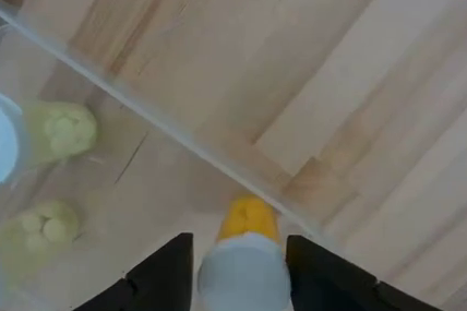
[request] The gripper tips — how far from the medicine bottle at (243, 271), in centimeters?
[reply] about 1.9 cm
